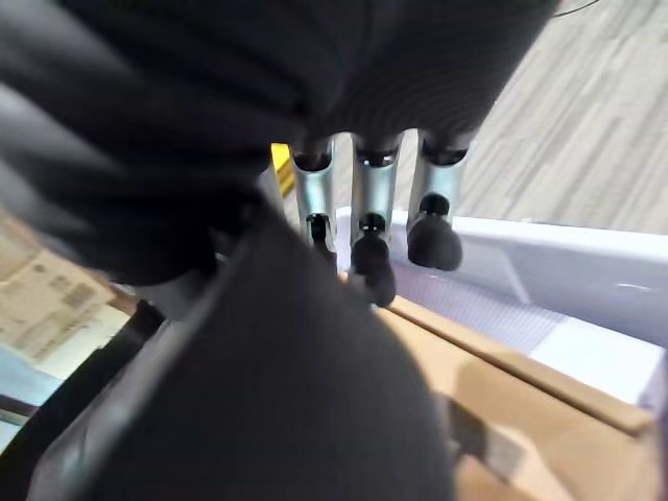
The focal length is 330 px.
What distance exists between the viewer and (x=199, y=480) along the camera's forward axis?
0.178 feet

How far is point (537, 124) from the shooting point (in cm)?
95.6

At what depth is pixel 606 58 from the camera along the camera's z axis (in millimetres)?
946

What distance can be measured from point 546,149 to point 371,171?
1.01 metres

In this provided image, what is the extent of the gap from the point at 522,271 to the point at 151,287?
10.70 inches

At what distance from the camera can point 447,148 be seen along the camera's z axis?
105 millimetres

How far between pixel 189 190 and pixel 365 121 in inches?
1.97

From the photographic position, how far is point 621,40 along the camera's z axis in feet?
3.13

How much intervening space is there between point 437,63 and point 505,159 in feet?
3.47

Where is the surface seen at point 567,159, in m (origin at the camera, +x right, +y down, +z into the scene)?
(0.631, -0.274, 0.835)

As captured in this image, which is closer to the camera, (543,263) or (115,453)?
(115,453)

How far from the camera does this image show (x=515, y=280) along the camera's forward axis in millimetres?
268

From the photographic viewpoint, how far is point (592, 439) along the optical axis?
0.14 metres

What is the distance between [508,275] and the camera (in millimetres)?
271

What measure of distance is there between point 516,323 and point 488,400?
0.422 feet

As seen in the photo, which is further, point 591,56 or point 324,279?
point 591,56

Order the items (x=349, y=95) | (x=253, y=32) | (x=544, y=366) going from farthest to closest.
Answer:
(x=544, y=366), (x=349, y=95), (x=253, y=32)

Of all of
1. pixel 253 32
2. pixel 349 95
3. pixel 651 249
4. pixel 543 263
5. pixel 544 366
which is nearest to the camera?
pixel 253 32

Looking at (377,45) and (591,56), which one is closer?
(377,45)

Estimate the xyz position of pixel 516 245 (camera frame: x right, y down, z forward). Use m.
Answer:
(0.153, -0.016, 0.255)

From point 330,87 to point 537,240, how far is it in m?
0.23

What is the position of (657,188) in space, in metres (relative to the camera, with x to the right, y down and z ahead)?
(0.701, -0.163, 0.672)

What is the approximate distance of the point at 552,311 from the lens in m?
0.25
